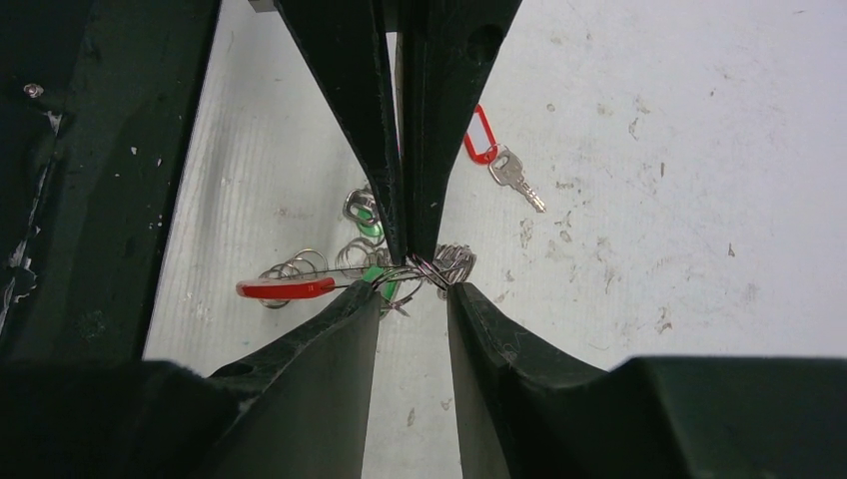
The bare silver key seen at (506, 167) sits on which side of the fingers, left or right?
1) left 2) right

2

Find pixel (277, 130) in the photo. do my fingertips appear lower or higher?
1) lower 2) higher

1

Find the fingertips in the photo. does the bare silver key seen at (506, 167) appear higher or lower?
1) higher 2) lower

1

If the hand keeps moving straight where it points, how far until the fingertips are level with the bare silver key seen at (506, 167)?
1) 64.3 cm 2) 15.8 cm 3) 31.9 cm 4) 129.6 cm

2

